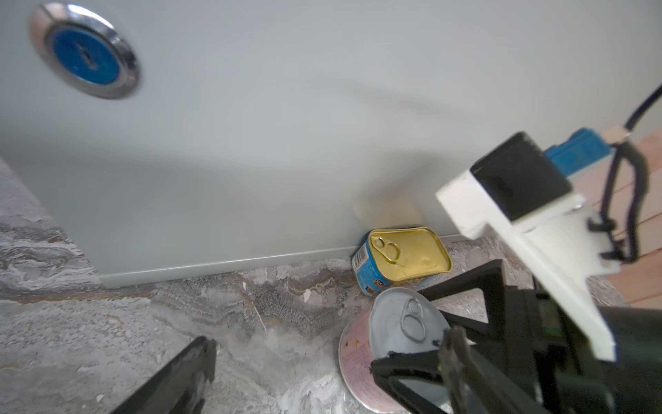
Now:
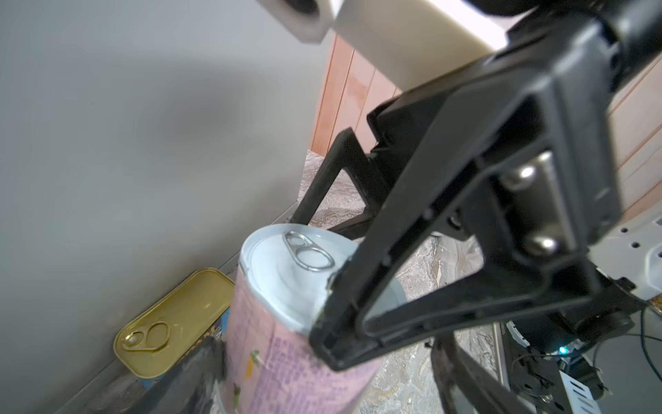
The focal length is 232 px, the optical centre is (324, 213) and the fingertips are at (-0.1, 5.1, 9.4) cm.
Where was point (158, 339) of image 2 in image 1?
[392, 255]
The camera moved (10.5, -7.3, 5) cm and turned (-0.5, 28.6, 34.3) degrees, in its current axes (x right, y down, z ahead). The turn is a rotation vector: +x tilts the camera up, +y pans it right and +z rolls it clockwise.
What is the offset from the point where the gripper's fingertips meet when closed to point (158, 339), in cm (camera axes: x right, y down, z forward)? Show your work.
In image 1: (392, 255)
Lens distortion: small
Without the rotation = (392, 255) rotated by (0.5, -28.6, -34.3) degrees = (291, 241)
Shift in x = 291 − 158 = 133 px
Pixels from centre = 291 − 324 = -33 px
Depth = (focal length × move right − pixels from centre × move ahead) / shift = (232 × 10.5 − (-33) × 5) / 133 = (2436 − (-165)) / 133 = 2601 / 133 = 19.6 cm
Right of the camera ≈ -14.0 cm
Down from the camera ≈ 10.0 cm
From the fingertips = (right, down, depth) − fingertips = (-14.0, 10.0, 19.6) − (-0.1, 5.1, 9.4) = (-13.9, 4.9, 10.2) cm
Would the fingertips close on that exact spot? no
